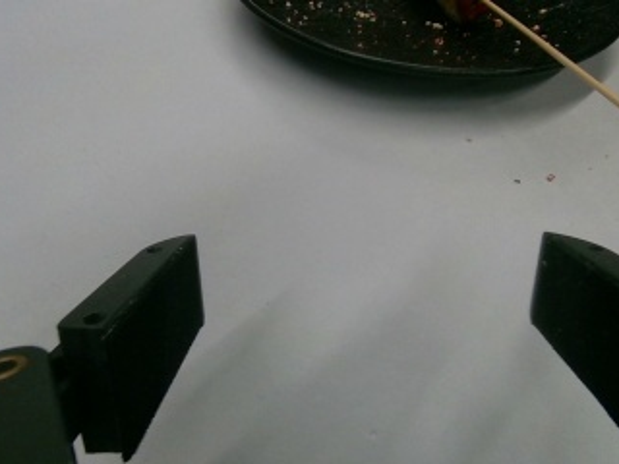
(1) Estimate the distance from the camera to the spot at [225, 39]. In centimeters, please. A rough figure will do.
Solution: About 21 centimetres
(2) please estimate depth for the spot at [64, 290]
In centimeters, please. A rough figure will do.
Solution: About 13 centimetres
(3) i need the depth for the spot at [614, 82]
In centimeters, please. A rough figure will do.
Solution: About 20 centimetres
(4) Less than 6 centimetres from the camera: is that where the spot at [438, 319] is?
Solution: No
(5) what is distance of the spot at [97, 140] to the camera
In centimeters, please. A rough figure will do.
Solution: About 17 centimetres
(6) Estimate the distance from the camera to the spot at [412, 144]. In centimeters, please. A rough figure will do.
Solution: About 17 centimetres
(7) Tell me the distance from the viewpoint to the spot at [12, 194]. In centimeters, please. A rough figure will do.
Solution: About 15 centimetres
